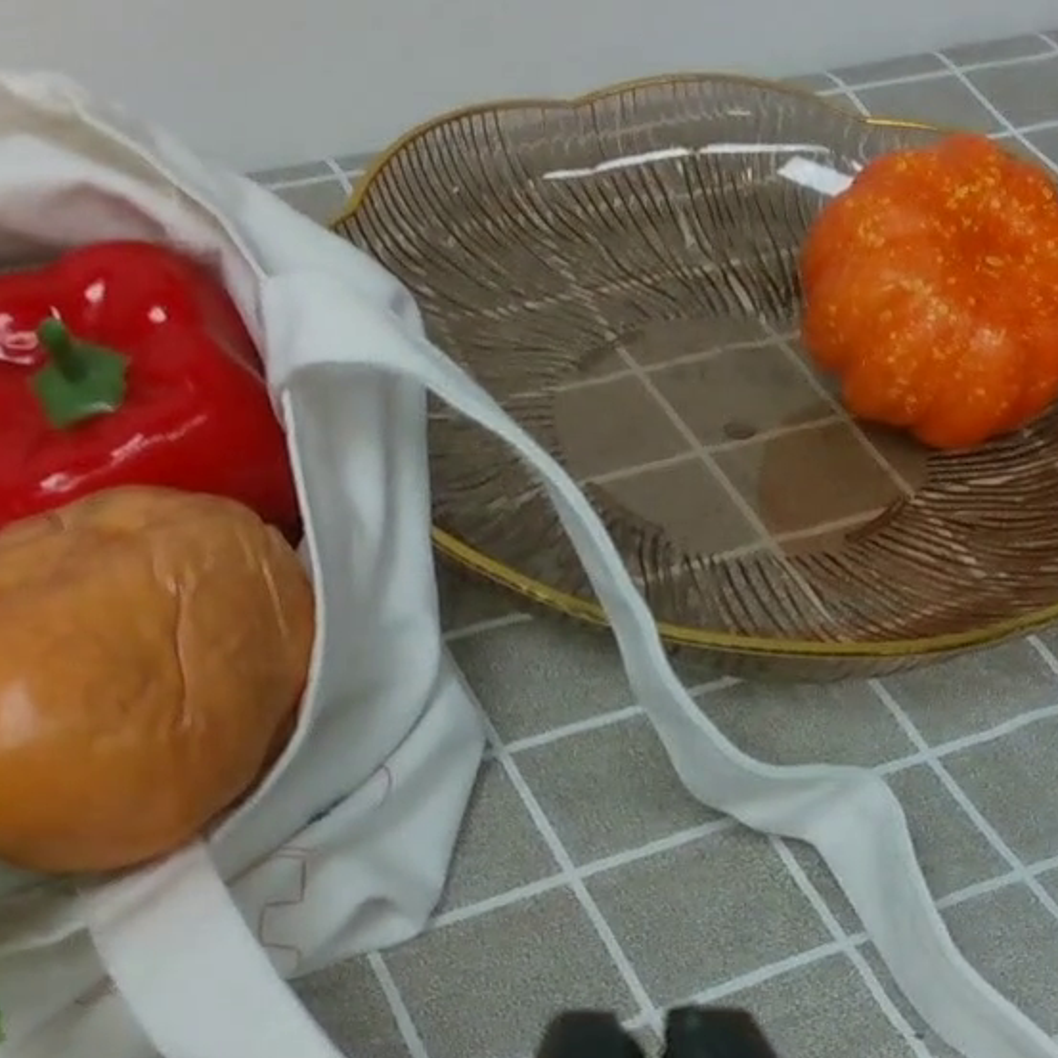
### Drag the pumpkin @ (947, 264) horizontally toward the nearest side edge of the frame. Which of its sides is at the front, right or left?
right

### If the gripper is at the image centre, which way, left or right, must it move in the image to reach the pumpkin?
right

